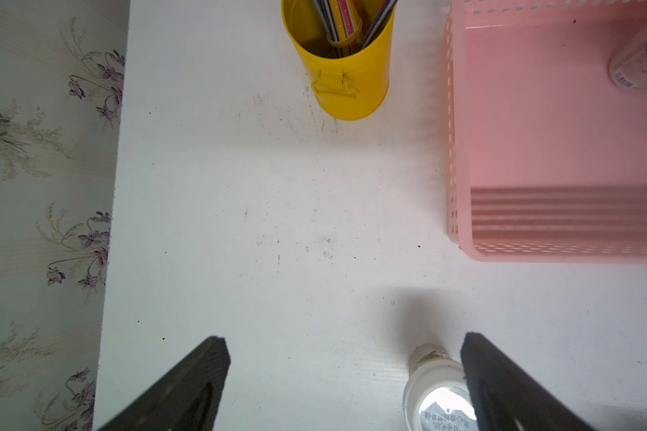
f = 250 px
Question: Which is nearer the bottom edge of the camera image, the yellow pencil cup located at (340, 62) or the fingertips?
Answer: the fingertips

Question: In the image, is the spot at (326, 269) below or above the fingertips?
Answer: above

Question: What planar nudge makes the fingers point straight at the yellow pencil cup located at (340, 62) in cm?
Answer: 0.4cm to the left / 9.3cm up

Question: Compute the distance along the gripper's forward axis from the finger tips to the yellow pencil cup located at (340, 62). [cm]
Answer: 15.2cm

